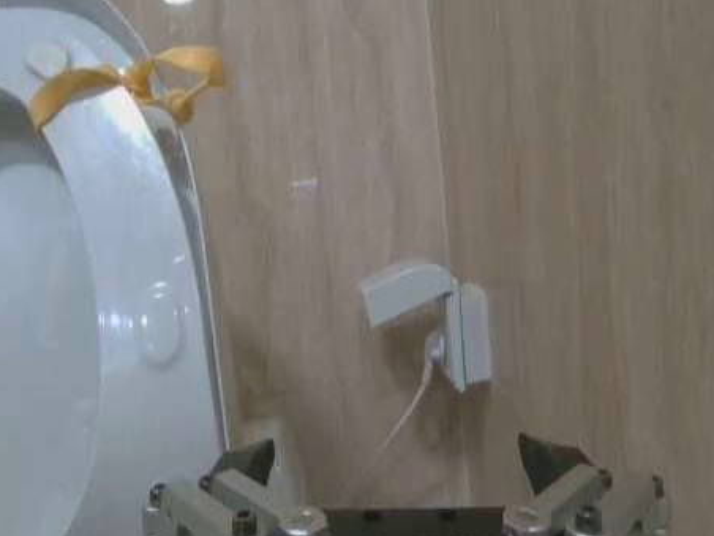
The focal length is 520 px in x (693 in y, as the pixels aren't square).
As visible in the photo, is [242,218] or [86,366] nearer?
[86,366]

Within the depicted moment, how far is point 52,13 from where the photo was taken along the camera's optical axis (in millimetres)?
490

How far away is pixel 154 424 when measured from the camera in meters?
0.388

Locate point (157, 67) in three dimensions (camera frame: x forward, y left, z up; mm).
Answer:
(449, 169, 128)

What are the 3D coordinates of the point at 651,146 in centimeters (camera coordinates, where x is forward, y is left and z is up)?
(32.1, -18.9, 5.9)

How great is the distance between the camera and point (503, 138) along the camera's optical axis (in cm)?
56.0

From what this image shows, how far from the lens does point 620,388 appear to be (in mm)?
372

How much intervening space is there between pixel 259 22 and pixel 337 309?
340mm

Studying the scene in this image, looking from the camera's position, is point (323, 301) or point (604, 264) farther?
point (323, 301)

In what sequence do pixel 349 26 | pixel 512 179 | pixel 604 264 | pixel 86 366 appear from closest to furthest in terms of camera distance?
pixel 604 264 < pixel 86 366 < pixel 512 179 < pixel 349 26

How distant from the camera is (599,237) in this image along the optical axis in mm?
387

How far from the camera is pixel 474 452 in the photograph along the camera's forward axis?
0.745m

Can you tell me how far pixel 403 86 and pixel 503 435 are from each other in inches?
16.52

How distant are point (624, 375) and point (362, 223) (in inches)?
19.07

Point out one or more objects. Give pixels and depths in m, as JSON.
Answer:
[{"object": "lid", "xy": [176, 225], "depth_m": 0.425}, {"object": "wall socket", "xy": [455, 340], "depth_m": 0.651}]

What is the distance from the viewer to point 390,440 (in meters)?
0.791

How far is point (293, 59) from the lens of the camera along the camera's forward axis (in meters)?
0.785

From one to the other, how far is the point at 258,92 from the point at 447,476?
0.529 m
